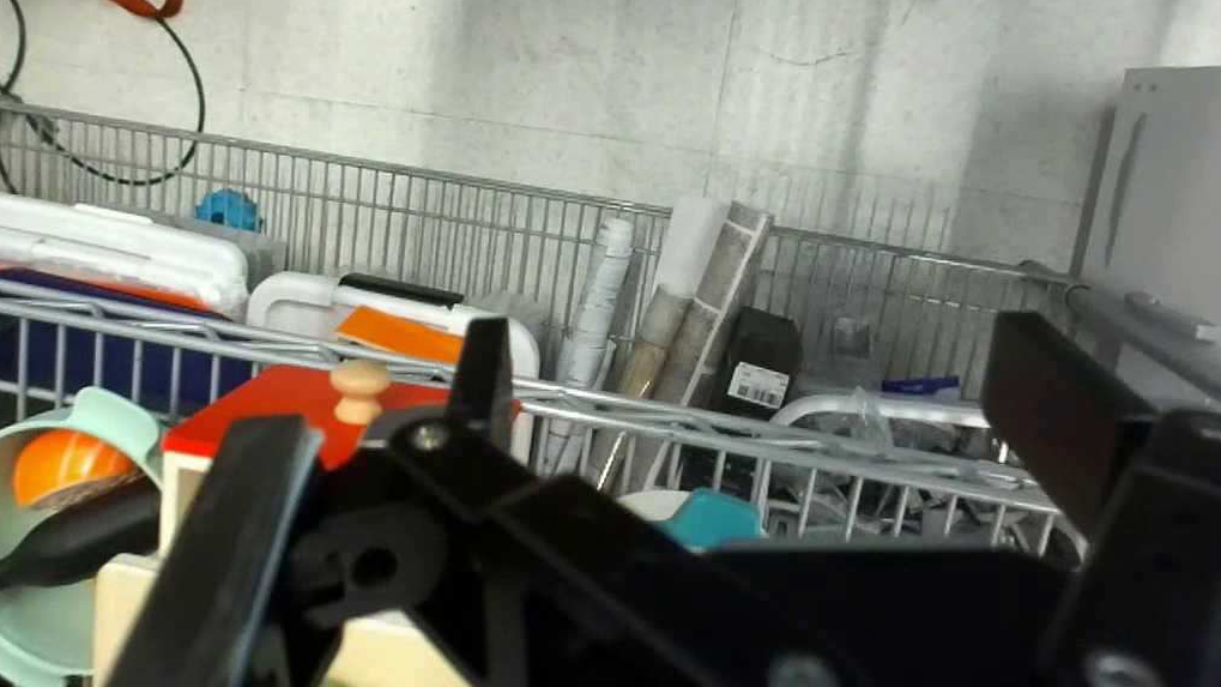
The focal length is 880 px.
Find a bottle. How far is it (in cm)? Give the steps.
Location: (103, 526)
Edges: (44, 520), (71, 583)
Span in the image = sqrt((71 - 44)^2 + (583 - 520)^2) = 69 px
Actual span ≈ 3.0 cm
Depth = focal length * actual span / span in the image = 880 * 3.0 / 69 = 38.3 cm
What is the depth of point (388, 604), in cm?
11.4
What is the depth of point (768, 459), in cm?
38.0
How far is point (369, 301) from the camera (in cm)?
82.7
